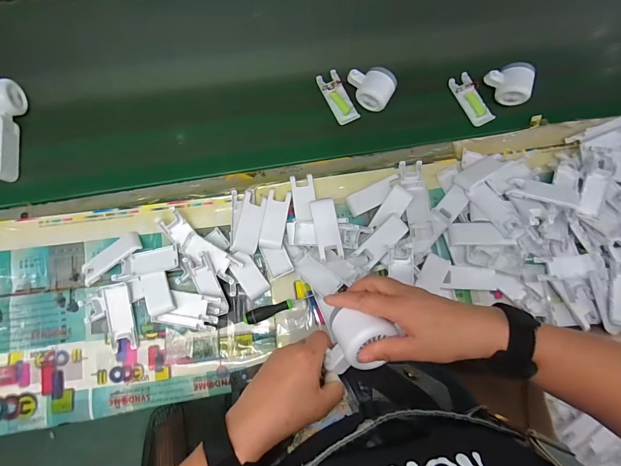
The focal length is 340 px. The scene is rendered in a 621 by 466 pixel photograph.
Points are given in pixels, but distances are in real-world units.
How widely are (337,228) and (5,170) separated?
563 mm

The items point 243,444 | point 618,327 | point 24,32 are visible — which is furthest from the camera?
point 24,32

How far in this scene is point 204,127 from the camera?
0.76 metres

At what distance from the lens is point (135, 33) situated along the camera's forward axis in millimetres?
665

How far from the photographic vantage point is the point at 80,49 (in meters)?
0.64

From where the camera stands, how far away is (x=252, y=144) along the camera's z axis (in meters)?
0.80

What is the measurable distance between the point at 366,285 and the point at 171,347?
36.2cm

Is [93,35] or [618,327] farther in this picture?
[93,35]

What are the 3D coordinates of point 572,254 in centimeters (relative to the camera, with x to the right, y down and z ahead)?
(44.4, 3.7, 57.6)

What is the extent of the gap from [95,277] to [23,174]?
24.4cm

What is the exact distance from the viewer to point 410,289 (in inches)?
13.08

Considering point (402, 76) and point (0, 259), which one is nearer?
point (0, 259)

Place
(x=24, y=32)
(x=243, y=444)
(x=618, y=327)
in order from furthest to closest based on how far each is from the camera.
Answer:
1. (x=24, y=32)
2. (x=618, y=327)
3. (x=243, y=444)

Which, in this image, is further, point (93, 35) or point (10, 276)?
point (93, 35)

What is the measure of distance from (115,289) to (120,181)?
0.24m

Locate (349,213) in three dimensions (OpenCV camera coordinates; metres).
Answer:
(0.068, -0.035, 0.592)

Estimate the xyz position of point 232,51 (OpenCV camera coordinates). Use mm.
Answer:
(-167, -388, 728)

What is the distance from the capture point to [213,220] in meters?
0.58

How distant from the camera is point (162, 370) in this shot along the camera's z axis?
1.751 feet

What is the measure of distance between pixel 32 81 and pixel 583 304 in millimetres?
1036

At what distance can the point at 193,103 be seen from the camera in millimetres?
741

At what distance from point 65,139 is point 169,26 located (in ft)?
0.98

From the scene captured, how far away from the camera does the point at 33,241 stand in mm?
560
